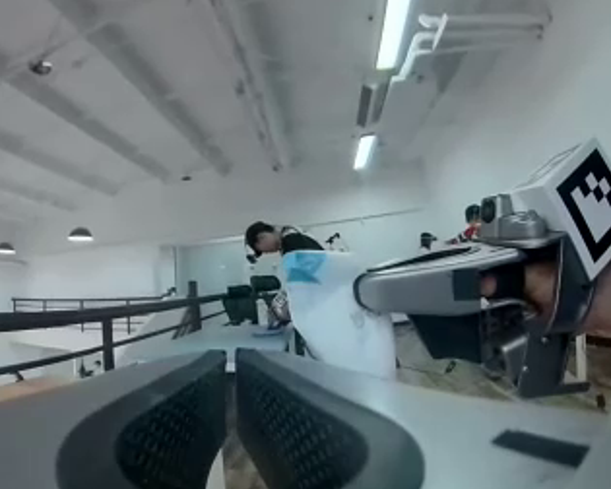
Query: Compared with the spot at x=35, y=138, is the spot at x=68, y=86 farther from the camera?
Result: no
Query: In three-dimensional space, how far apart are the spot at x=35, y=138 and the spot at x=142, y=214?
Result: I get 9.7 feet.
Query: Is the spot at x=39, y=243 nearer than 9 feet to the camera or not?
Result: no
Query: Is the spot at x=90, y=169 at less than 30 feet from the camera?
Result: yes
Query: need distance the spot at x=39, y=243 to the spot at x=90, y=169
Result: Looks like 8.9 feet.
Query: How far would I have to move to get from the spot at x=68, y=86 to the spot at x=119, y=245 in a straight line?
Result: 13.1 feet
